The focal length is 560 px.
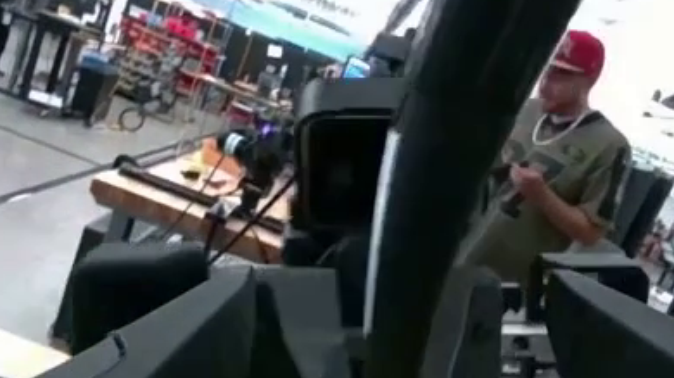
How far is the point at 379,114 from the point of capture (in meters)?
0.196

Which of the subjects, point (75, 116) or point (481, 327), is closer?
point (481, 327)

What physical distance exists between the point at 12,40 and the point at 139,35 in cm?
119.1

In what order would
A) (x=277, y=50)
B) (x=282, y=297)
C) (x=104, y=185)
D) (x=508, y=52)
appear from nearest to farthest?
(x=508, y=52) < (x=282, y=297) < (x=104, y=185) < (x=277, y=50)

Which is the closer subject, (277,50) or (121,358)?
(121,358)

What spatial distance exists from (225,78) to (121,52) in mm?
1040

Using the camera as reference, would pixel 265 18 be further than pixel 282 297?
Yes

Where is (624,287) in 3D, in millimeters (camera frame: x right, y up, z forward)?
(96, -33, 183)

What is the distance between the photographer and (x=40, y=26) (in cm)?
534.6

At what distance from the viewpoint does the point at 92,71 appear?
17.405ft

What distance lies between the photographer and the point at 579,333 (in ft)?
0.297

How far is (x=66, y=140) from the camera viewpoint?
4960 millimetres

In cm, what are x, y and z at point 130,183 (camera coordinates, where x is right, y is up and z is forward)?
(-59.5, 1.4, 163.3)

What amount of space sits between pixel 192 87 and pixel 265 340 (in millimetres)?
5392

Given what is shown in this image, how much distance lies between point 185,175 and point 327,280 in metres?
1.817

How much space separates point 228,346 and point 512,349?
0.141 metres

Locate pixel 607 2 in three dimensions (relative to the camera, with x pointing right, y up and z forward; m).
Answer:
(2.369, 1.633, 4.852)

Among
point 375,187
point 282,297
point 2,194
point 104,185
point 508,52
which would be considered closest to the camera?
point 508,52

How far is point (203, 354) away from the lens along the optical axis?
0.079 metres

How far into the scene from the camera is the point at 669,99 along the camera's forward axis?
4.618m

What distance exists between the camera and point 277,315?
6.51 inches

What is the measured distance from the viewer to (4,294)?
95.05 inches

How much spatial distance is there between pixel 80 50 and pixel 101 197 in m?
4.388
